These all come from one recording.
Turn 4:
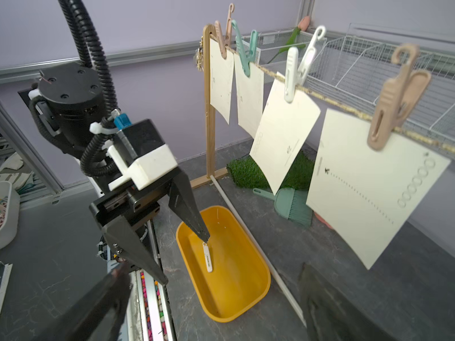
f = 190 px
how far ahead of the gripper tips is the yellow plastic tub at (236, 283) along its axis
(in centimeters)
23.7
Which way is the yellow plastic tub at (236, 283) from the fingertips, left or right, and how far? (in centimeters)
5.6 right
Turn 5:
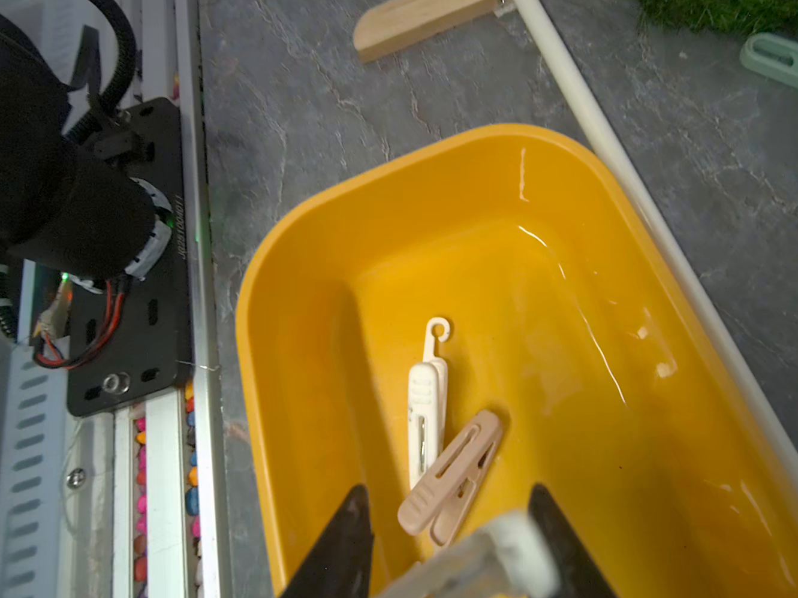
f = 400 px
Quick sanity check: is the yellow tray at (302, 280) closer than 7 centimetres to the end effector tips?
no
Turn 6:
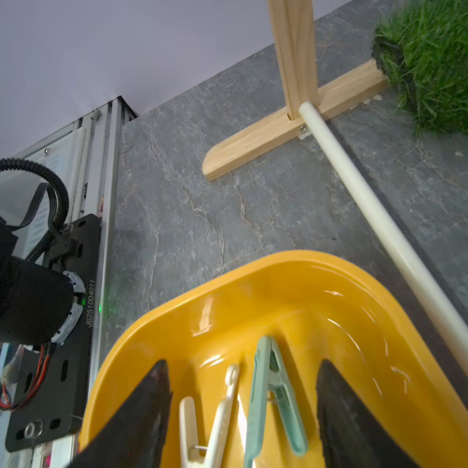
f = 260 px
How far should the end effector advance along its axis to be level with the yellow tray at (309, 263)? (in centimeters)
4.8
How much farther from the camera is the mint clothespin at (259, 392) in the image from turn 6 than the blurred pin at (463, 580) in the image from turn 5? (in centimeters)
5.6
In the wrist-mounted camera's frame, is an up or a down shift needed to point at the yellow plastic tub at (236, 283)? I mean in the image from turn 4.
down
